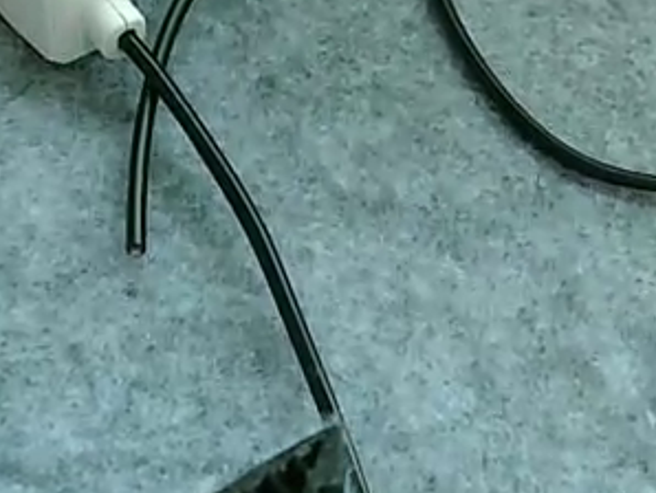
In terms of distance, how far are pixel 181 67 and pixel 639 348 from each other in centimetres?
11.1

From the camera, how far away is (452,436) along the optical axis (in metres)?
0.19

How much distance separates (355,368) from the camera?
0.19m

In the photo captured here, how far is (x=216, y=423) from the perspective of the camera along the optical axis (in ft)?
0.59

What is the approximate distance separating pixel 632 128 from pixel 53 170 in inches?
5.03

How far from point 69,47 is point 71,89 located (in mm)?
10

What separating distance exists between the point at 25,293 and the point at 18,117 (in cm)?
3.6

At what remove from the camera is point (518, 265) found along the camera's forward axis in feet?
0.68

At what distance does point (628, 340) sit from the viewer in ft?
0.67

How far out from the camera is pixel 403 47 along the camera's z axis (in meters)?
0.22

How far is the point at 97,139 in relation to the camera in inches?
7.80

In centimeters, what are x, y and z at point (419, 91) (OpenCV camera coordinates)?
(2.0, -3.4, 22.0)

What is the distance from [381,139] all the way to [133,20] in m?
0.06

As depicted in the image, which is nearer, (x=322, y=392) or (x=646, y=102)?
(x=322, y=392)

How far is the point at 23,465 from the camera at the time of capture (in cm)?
17.0

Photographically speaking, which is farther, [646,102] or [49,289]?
[646,102]

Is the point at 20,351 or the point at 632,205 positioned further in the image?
the point at 632,205

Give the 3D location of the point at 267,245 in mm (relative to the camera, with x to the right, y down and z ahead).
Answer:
(-11, 0, 184)

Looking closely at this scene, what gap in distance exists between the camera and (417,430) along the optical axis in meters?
0.19

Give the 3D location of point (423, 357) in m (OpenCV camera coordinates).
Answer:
(0.019, 0.022, 0.193)

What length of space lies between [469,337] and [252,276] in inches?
1.77
